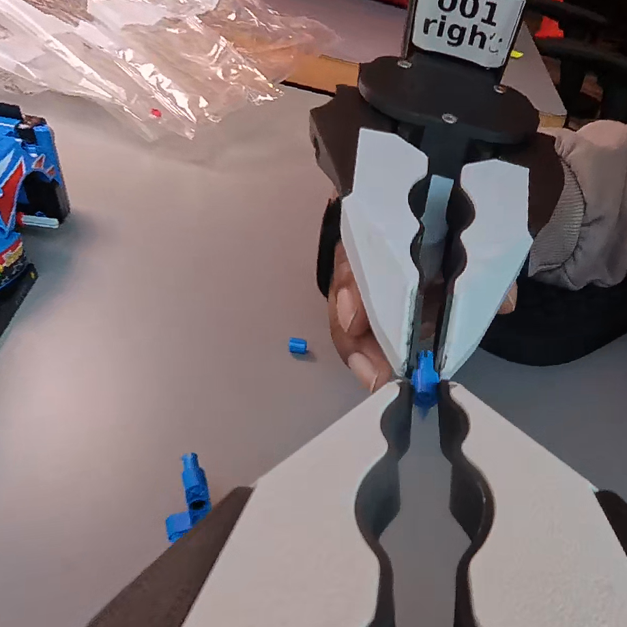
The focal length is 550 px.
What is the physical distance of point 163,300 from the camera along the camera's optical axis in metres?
0.326

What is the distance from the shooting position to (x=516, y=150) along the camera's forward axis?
21.8 cm

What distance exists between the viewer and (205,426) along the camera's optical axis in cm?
25.0

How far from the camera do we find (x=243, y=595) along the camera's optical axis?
0.073 meters

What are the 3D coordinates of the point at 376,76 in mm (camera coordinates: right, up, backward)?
(29, 86, -238)

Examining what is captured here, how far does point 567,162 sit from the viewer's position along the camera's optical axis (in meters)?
0.322

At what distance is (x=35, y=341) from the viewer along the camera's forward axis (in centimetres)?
28.9

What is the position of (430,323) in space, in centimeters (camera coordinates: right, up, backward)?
(5.5, -0.7, -24.5)

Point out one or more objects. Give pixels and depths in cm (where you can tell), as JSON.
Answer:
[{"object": "loose blue connector", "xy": [190, 492], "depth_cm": 18.7}, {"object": "small blue lego pin", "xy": [424, 383]}]

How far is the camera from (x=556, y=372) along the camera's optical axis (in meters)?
0.299

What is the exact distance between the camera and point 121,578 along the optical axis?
188 mm
